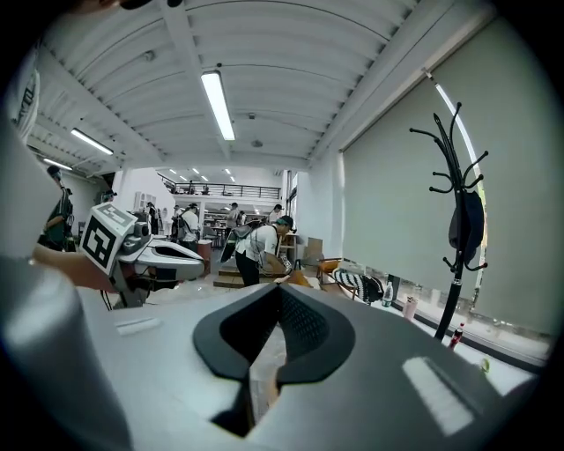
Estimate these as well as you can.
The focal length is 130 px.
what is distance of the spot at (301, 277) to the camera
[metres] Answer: approximately 1.815 metres
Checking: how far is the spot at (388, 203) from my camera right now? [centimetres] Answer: approximately 119.2 centimetres
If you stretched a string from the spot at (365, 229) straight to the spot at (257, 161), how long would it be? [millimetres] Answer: approximately 2713 millimetres
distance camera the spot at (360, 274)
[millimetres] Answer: approximately 1101 millimetres
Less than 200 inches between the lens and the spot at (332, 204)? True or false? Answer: true
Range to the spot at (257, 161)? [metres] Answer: approximately 3.032 metres
